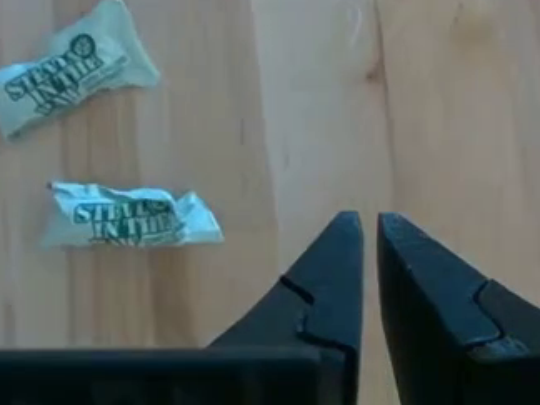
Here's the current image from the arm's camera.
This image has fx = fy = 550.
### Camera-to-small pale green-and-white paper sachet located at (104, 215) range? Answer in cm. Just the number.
17.3

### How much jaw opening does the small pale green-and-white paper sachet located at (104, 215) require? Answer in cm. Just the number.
1.8

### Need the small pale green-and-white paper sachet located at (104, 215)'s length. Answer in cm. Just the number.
4.9

